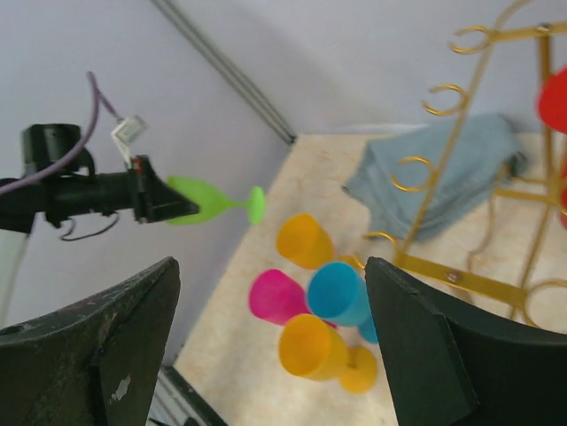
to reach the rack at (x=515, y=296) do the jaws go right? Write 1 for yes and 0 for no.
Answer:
1
